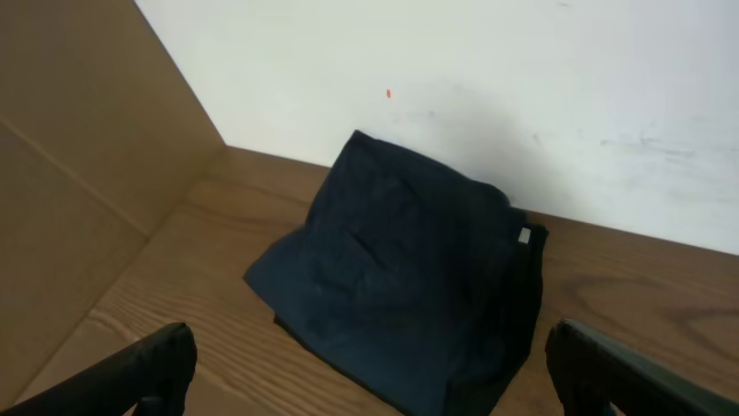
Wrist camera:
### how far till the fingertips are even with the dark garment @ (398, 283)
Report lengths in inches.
10.5in

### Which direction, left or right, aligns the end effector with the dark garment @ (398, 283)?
Right

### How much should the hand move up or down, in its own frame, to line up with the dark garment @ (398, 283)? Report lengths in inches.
7.3in down

